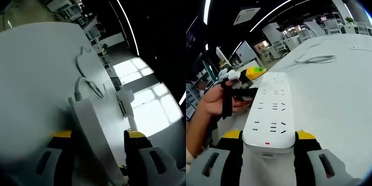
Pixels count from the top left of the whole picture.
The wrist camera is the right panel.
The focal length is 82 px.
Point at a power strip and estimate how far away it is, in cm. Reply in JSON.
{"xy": [270, 111], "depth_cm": 12.4}
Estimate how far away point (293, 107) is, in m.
0.168
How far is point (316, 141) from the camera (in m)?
0.069
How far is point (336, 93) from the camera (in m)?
0.124
